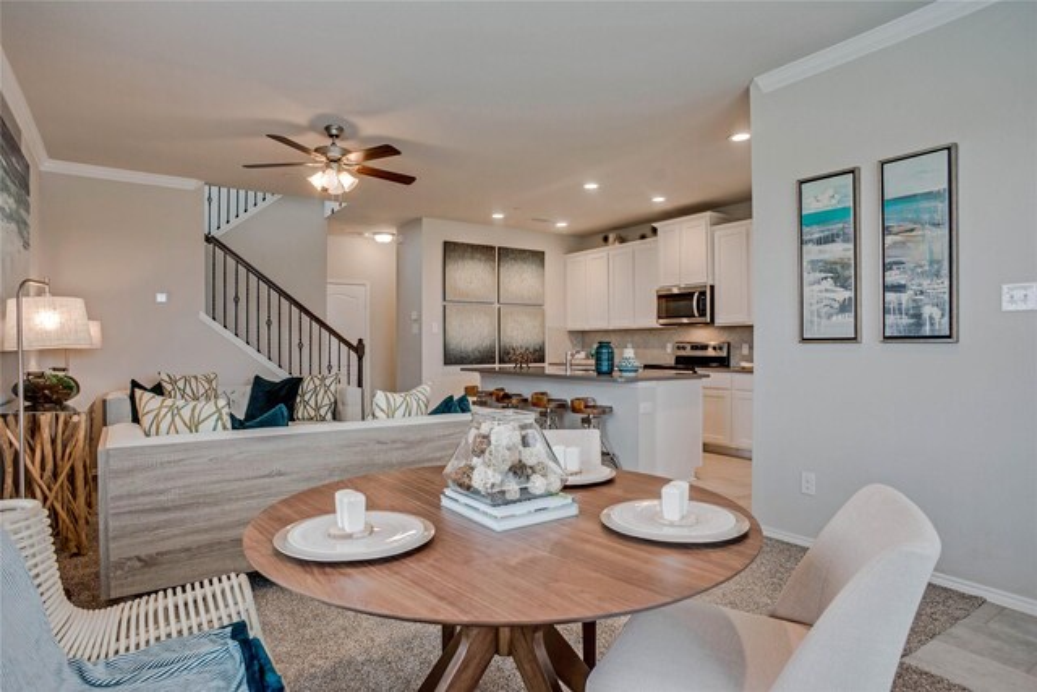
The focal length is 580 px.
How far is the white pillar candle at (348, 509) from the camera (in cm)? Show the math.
Edges: (350, 489), (350, 534)
Actual span ≈ 10.0 cm
Apparent span = 534 - 489 = 45 px
Depth = focal length · actual span / apparent span = 580 · 10.0 / 45 = 128.9 cm
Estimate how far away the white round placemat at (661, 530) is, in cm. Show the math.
Edges: (600, 520), (749, 524)
Actual span ≈ 34.5 cm
Apparent span = √((749 - 600)² + (524 - 520)²) = 149 px
Depth = focal length · actual span / apparent span = 580 · 34.5 / 149 = 134.3 cm
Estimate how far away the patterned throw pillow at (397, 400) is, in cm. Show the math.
Edges: (371, 406), (430, 398)
Actual span ≈ 32.9 cm
Apparent span = √((430 - 371)² + (406 - 398)²) = 60 px
Depth = focal length · actual span / apparent span = 580 · 32.9 / 60 = 318.0 cm
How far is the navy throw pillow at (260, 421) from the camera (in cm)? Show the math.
Edges: (230, 422), (289, 414)
Actual span ≈ 28.6 cm
Apparent span = √((289 - 230)² + (422 - 414)²) = 60 px
Depth = focal length · actual span / apparent span = 580 · 28.6 / 60 = 276.5 cm
